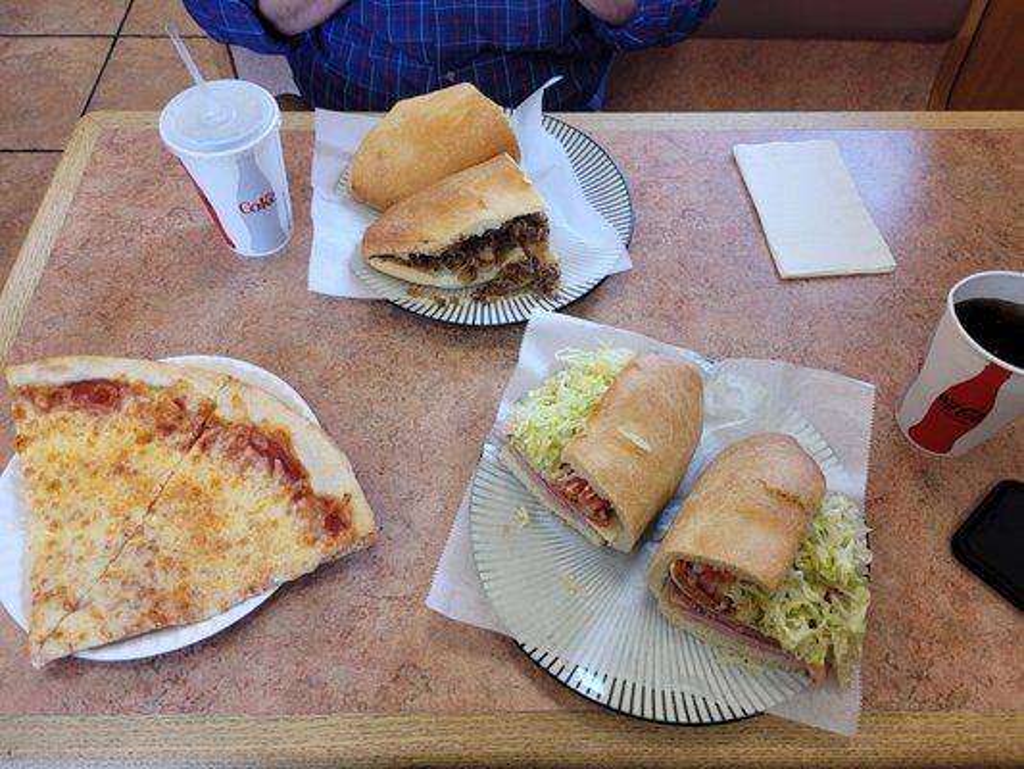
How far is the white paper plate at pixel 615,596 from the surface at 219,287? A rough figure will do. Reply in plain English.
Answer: Straight-line distance, the white paper plate at pixel 615,596 to the surface at 219,287: 16 in.
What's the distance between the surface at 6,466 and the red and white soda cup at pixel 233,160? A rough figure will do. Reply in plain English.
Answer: The distance of the surface at 6,466 from the red and white soda cup at pixel 233,160 is about 10 in.
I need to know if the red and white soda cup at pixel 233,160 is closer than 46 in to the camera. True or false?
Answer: True.
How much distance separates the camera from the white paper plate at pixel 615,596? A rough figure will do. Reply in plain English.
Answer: Along the camera's viewing axis, the white paper plate at pixel 615,596 is 29 in out.
